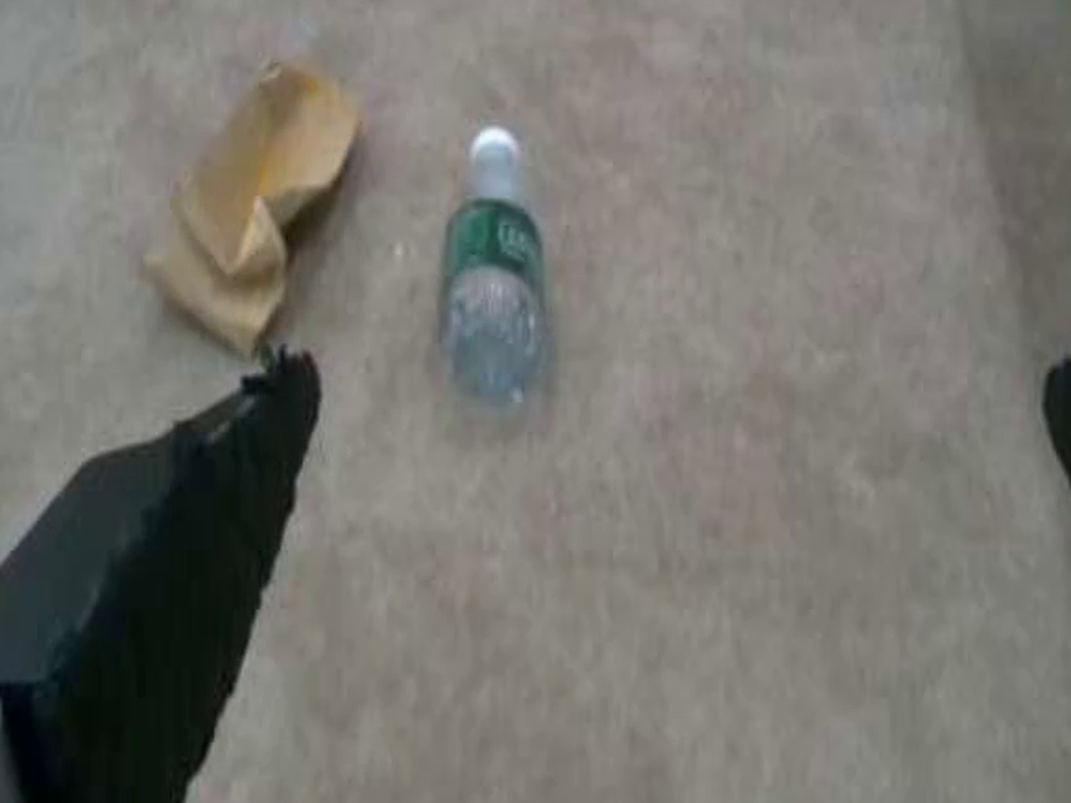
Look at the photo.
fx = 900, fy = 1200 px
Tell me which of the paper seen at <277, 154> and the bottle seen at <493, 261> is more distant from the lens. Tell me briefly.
The paper is further.
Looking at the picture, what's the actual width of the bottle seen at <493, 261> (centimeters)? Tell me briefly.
About 5.1 centimetres.
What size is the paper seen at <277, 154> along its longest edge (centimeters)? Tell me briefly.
My estimate is 15.9 centimetres.
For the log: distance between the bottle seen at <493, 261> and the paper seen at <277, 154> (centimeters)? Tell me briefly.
Just about 17.2 centimetres.
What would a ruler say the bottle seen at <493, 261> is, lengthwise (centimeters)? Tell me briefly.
It measures roughly 15.2 centimetres.
